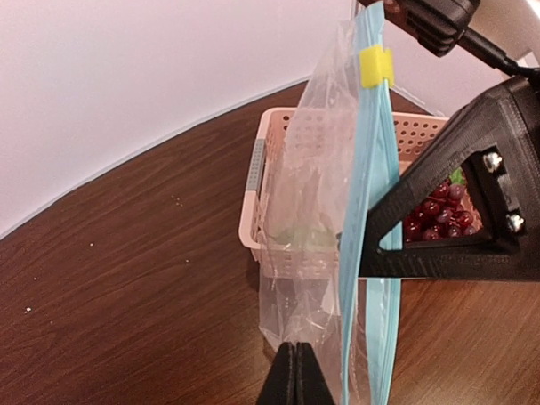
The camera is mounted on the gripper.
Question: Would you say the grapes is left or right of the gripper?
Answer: right

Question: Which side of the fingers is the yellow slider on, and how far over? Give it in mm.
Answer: right: 27

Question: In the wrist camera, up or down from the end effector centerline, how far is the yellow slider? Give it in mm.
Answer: up: 90

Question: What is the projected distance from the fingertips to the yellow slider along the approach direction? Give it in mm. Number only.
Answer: 42

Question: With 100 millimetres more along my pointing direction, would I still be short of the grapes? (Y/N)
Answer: Y

